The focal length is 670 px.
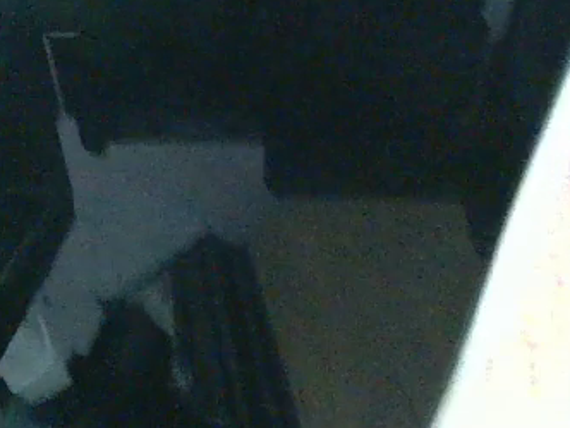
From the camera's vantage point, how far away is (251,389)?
0.106 metres

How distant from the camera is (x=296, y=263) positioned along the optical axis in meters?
0.096

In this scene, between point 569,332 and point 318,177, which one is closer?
point 318,177

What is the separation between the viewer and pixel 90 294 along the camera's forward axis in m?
0.097

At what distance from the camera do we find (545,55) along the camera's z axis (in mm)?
78

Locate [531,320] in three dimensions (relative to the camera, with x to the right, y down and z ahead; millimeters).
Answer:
(145, 62, 408)

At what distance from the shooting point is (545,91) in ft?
0.262

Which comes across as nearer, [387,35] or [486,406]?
[387,35]

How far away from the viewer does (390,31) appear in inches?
3.05

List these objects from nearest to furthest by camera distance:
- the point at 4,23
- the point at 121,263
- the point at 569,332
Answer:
1. the point at 4,23
2. the point at 121,263
3. the point at 569,332

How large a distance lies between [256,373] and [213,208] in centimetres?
2.9

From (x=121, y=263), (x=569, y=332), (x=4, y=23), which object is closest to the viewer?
(x=4, y=23)

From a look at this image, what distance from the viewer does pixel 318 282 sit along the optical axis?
9.7 cm

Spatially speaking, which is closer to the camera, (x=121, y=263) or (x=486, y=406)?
(x=121, y=263)

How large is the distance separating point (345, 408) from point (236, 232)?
34mm

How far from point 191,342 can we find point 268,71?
0.045m

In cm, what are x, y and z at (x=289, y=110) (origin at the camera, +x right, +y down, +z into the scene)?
(0.1, -1.3, 8.3)

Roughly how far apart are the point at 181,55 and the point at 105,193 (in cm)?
2.2

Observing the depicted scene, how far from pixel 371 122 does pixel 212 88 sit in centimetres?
2.0

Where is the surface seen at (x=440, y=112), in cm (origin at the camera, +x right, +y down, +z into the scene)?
(1.9, -1.3, 8.2)

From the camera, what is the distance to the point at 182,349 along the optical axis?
0.103 metres

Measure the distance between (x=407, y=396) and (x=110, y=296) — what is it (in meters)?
0.047

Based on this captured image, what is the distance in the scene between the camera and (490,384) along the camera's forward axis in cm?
39.8
